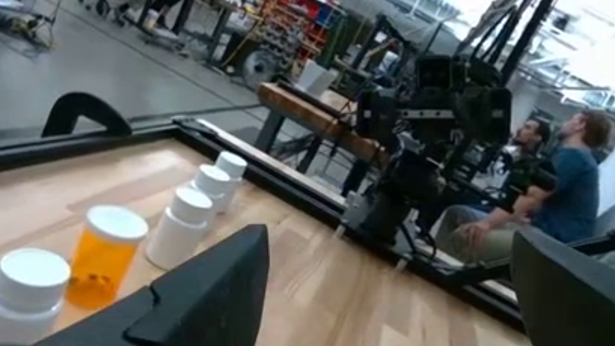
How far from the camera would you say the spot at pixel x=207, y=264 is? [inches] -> approximately 3.4 inches
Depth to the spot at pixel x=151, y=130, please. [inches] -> approximately 29.6 inches
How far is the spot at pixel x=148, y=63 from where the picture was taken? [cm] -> approximately 480.1 centimetres
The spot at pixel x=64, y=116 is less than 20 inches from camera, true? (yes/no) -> no
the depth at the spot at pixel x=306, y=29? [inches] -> approximately 178.8 inches
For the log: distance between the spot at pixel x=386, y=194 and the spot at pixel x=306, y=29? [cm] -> approximately 402.6 centimetres
